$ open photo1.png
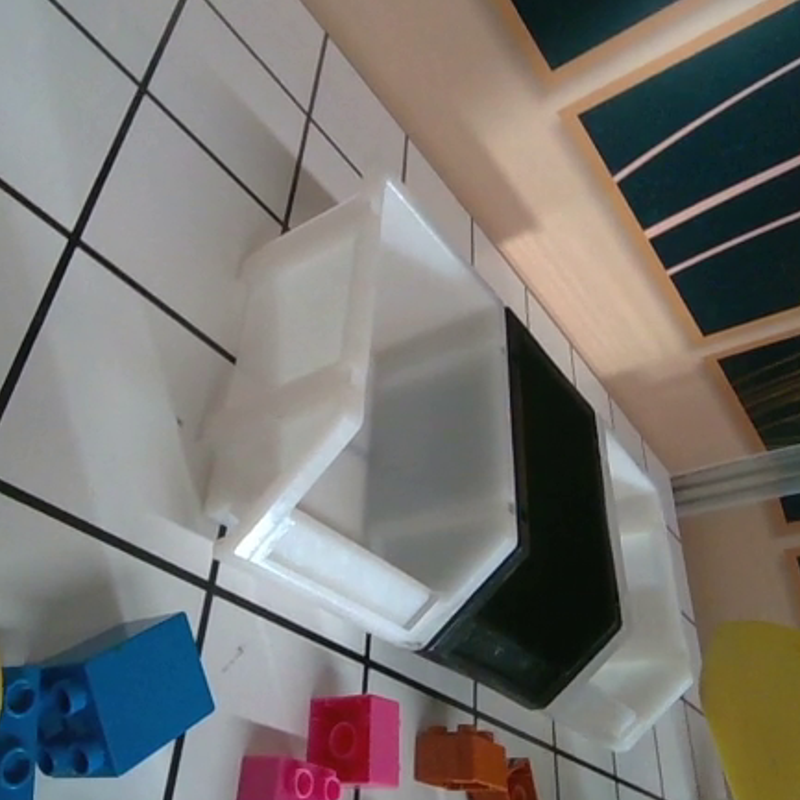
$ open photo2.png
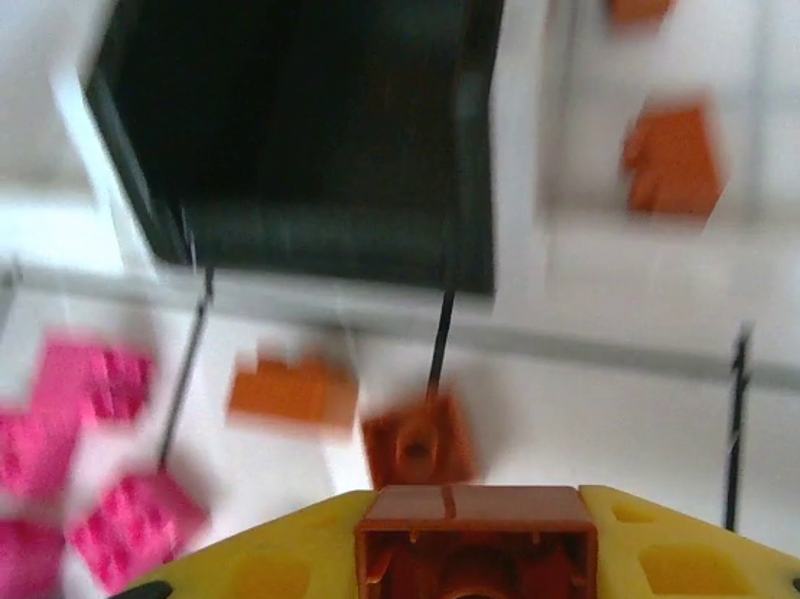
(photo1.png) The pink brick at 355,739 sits 28.0 cm from the camera.
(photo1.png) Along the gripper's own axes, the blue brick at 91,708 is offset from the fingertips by 6.7 cm left, 8.9 cm down and 6.6 cm forward.
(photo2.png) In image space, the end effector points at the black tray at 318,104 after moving up.
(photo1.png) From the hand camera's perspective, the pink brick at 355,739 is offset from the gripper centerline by 17.3 cm down.
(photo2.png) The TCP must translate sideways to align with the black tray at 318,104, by 6.2 cm left.
